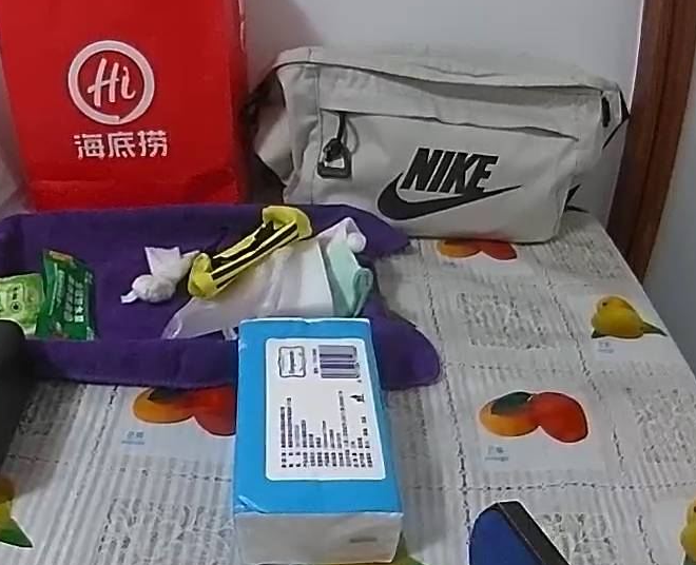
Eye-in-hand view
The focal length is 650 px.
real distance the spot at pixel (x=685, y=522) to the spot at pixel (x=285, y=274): 13.6 in
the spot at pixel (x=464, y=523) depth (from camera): 15.0 in
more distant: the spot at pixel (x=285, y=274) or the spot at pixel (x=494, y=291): the spot at pixel (x=494, y=291)
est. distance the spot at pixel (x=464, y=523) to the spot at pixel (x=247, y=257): 9.8 in
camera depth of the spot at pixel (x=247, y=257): 19.3 in
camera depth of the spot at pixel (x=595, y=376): 19.7 in
